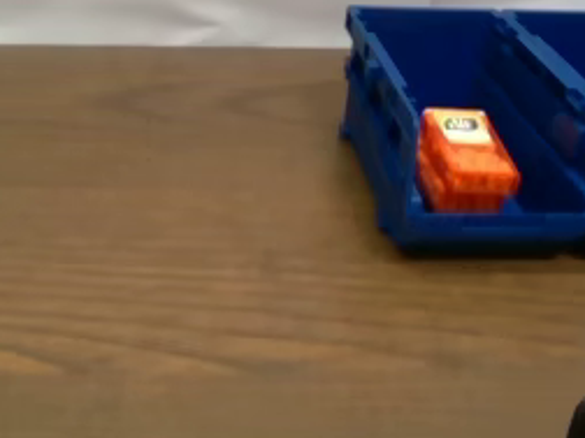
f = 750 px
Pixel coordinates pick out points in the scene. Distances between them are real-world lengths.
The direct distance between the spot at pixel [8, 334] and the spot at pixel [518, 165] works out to 295 millimetres.
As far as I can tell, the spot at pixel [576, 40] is 515 millimetres from the camera.
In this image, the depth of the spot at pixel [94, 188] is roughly 430 millimetres.
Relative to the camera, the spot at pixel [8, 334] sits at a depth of 331 millimetres.
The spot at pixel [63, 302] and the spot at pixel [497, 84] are 293 millimetres apart.
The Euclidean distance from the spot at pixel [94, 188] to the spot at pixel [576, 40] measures 328 millimetres.
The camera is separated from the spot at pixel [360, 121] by 455 millimetres.
